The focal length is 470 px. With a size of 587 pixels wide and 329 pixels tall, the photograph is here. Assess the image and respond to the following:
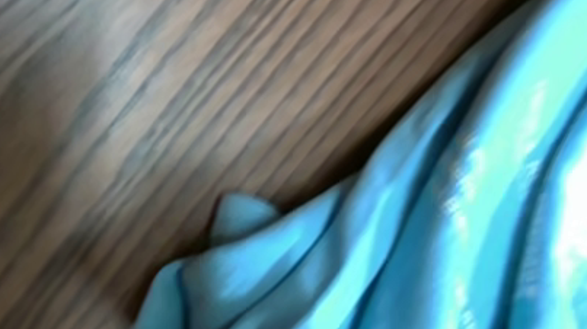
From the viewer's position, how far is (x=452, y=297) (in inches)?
6.43

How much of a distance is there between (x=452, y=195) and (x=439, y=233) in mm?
14

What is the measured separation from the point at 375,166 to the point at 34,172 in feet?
0.368

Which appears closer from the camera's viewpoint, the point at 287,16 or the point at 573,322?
the point at 287,16

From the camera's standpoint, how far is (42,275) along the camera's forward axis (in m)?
0.141

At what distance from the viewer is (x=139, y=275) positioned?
0.156 m

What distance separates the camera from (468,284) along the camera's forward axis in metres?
0.174

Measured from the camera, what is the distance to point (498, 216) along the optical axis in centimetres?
18.4

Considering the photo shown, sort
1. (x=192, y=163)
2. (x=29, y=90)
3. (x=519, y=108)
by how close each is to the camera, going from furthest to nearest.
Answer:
(x=519, y=108) > (x=192, y=163) > (x=29, y=90)

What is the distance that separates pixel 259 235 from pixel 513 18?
13.3 cm

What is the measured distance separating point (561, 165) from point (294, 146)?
106 millimetres

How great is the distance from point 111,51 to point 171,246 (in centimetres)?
6.6

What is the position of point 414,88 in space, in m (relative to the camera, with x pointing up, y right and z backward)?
(0.030, 0.047, -0.196)

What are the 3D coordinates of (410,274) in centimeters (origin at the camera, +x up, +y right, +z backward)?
(-3.8, 3.9, -16.3)

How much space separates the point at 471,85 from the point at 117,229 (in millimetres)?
139

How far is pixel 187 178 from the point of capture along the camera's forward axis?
15.8 centimetres

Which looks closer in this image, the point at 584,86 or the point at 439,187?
the point at 439,187

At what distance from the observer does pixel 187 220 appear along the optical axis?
0.161 metres

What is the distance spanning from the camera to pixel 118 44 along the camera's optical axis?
0.141 m

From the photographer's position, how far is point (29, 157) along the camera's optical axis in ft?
0.440

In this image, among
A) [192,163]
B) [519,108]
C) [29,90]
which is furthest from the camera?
[519,108]

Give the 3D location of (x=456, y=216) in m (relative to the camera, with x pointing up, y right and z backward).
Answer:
(-0.018, 0.054, -0.164)

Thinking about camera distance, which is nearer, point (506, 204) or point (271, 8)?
point (271, 8)
